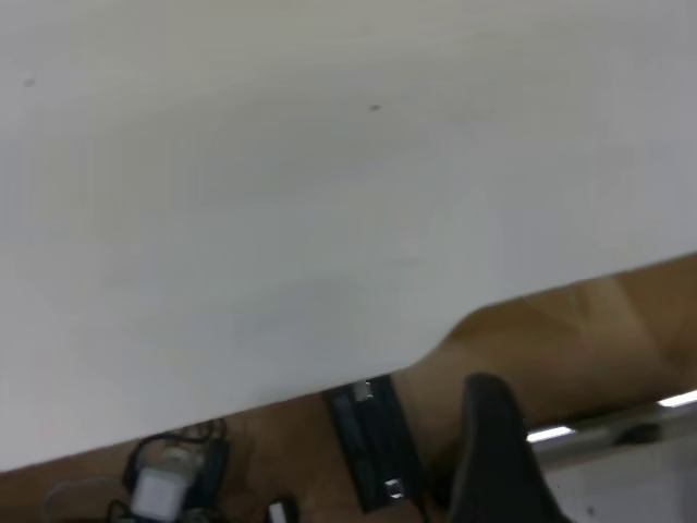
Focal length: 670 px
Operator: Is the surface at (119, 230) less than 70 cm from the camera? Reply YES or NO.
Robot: YES
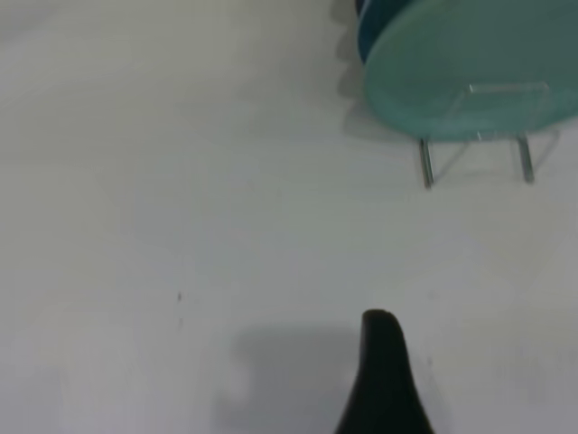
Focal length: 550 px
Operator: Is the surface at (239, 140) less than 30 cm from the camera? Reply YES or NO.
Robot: NO
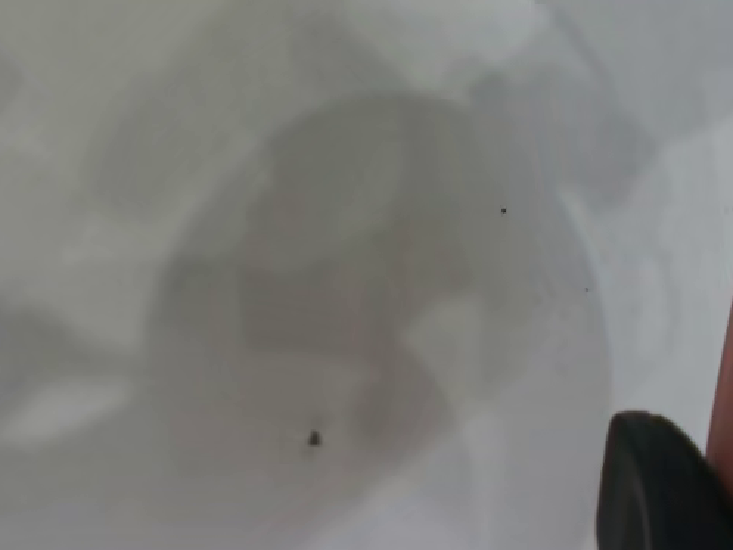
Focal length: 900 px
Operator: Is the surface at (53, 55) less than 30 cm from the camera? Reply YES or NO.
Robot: YES
